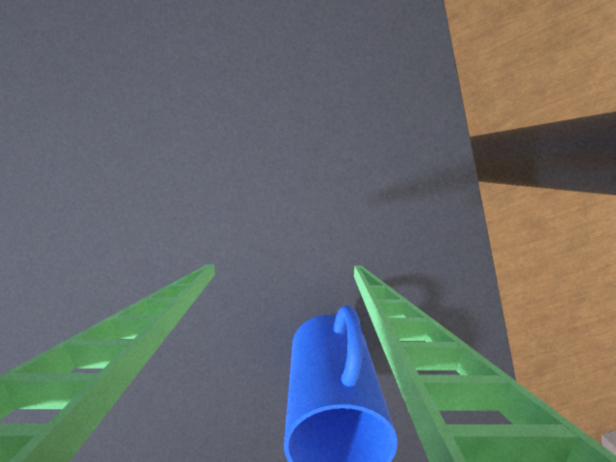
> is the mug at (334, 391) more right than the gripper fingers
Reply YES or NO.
YES
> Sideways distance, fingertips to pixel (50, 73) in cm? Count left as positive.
+17.8
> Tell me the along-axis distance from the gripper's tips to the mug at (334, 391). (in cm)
1.0
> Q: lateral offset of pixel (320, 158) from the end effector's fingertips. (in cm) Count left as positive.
-2.3
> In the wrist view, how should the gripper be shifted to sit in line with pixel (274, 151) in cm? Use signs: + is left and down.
[+1.4, -6.0]
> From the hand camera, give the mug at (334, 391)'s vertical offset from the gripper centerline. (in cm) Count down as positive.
+9.2
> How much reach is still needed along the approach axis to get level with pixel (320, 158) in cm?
9.1
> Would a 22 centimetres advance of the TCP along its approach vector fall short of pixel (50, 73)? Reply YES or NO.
NO
